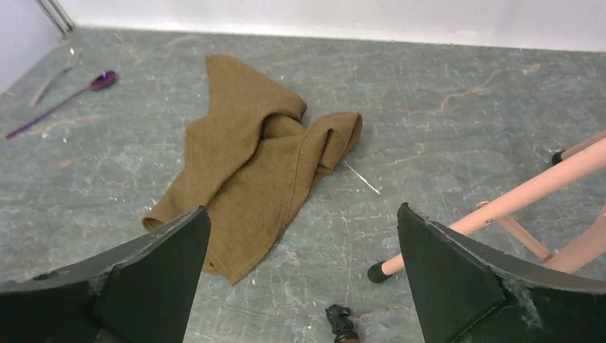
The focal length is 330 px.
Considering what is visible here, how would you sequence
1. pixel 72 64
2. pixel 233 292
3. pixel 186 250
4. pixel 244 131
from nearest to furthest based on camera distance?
pixel 186 250 < pixel 233 292 < pixel 244 131 < pixel 72 64

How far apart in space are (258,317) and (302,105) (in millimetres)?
296

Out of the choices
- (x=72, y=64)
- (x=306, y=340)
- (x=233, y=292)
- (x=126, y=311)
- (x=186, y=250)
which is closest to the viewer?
(x=126, y=311)

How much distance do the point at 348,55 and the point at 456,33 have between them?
0.19 meters

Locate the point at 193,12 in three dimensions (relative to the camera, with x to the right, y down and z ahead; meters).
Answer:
(-0.230, -0.335, 0.707)

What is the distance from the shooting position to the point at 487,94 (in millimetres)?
502

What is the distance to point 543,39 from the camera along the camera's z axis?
55.3 cm

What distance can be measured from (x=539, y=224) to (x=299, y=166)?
28.5 cm

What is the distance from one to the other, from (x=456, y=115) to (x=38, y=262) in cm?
59.9

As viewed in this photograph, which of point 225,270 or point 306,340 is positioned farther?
point 225,270

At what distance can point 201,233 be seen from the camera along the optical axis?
0.14 metres

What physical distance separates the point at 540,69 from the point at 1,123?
3.044ft

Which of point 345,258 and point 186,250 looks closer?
point 186,250

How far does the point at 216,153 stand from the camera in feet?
1.47

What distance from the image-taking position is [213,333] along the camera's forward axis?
346mm

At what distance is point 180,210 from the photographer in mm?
430

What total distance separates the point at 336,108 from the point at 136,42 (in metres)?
0.49

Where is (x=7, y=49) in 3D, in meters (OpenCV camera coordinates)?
(-0.643, -0.265, 0.730)

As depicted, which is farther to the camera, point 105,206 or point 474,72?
point 474,72

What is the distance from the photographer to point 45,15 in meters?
0.79

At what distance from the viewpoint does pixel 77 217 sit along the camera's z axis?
0.46 meters

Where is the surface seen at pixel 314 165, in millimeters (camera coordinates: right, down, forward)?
(14, -8, 415)

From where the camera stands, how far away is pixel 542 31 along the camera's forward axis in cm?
54.7
